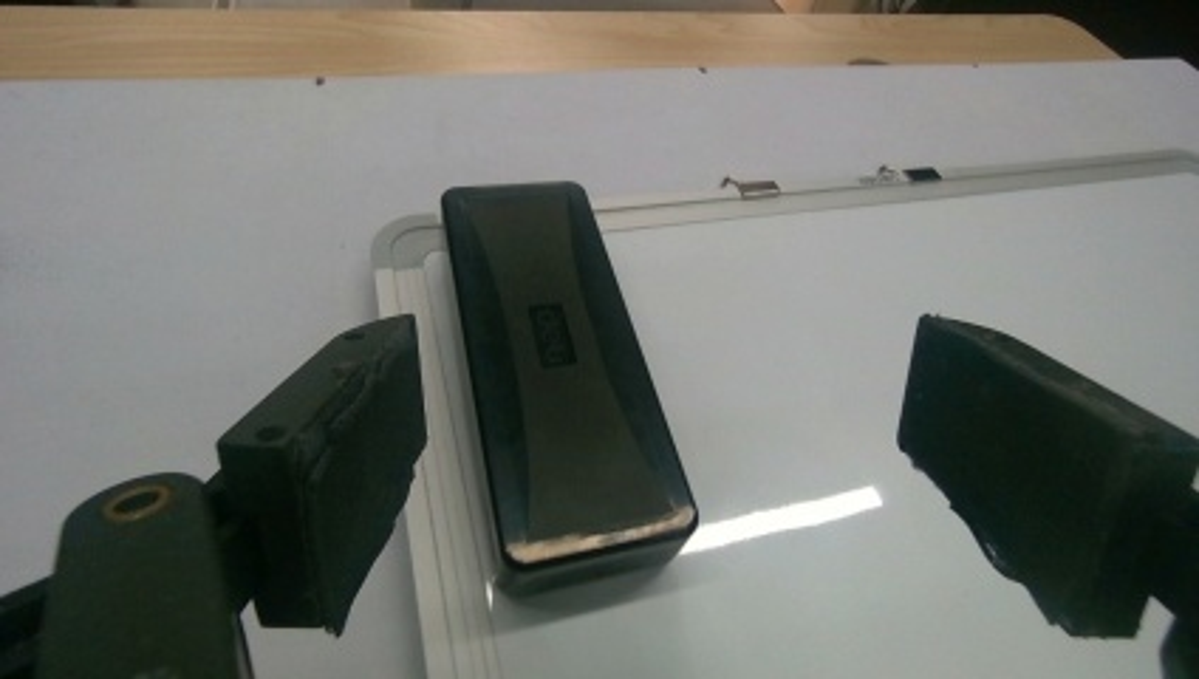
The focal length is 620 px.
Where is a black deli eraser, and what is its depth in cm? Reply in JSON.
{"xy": [592, 507], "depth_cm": 14.7}
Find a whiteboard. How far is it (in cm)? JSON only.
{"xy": [829, 581], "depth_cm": 17.7}
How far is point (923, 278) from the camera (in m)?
0.258
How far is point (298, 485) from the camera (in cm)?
6.4
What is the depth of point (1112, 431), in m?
0.066
